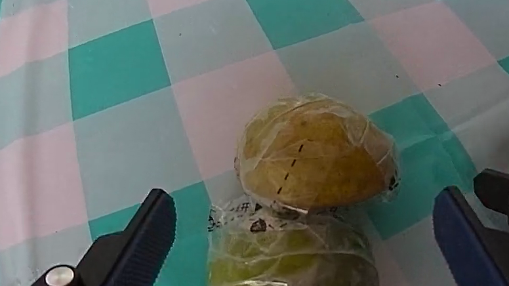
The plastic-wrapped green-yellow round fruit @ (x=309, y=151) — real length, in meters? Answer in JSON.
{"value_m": 0.056}
